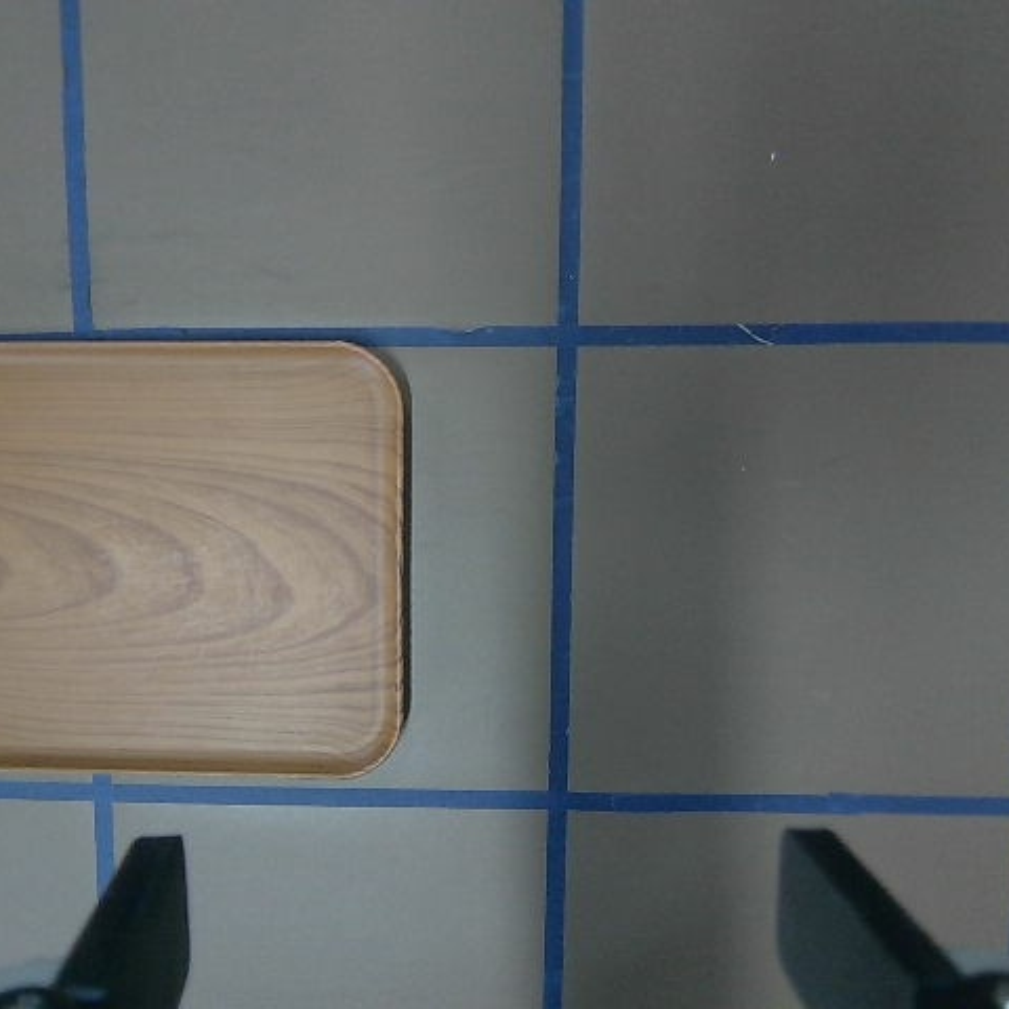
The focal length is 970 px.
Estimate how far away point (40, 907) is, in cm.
53.6
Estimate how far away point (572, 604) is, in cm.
50.1
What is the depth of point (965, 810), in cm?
50.3
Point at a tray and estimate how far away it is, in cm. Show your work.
Location: (104, 558)
Edges: (101, 345), (101, 770)
Size in pixels = 770 - 345 = 425 px
Actual size: about 22.5 cm
Depth = focal length * actual size / size in pixels = 970 * 22.5 / 425 = 51.4 cm
